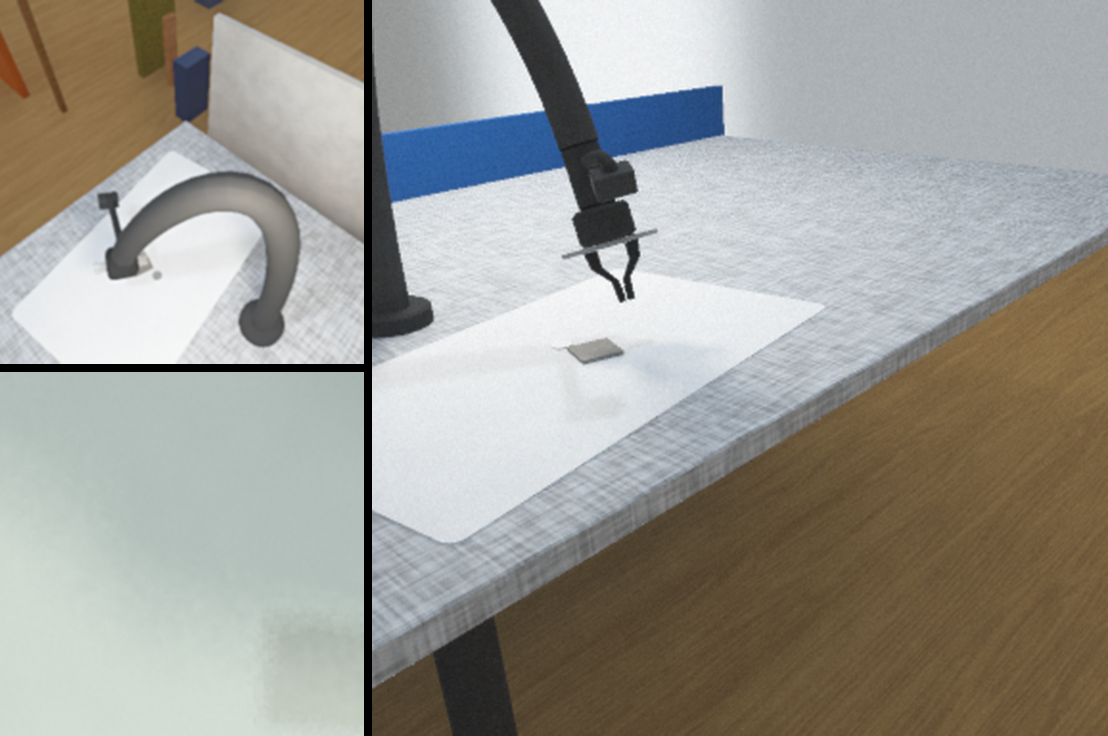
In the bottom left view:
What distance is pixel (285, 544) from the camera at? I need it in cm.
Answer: 18.0 centimetres
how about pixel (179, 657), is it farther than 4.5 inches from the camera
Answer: yes
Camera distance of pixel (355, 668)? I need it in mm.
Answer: 182 millimetres
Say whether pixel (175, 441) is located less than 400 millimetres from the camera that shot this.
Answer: yes
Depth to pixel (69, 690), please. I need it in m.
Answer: 0.199 metres
